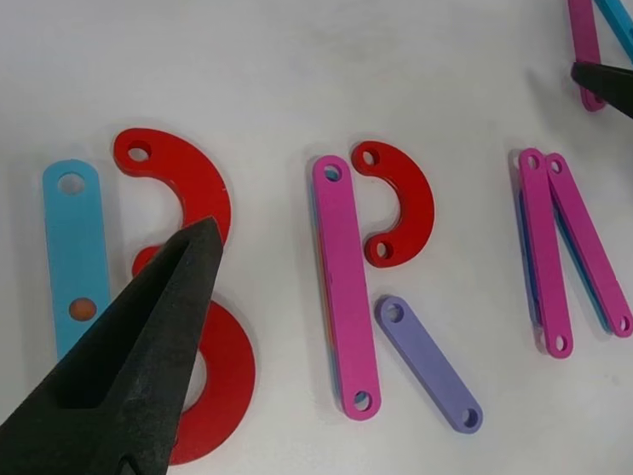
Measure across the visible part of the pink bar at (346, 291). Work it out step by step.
Physical size ≈ 13.0 cm
Edge pixels: (329, 156), (362, 419)
Size in pixels = √((362 − 329)² + (419 − 156)²) = 265 px
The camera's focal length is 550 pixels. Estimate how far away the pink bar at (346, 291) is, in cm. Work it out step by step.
Distance from the camera = focal length × physical size / size in pixels = 550 × 13.0 / 265 = 27.0 cm
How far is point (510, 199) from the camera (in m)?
0.35
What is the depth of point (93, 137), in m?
0.24
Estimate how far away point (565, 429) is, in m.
0.34
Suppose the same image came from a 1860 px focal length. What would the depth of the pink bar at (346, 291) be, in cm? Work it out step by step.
Distance from the camera = focal length × physical size / size in pixels = 1860 × 13.0 / 265 = 91.2 cm
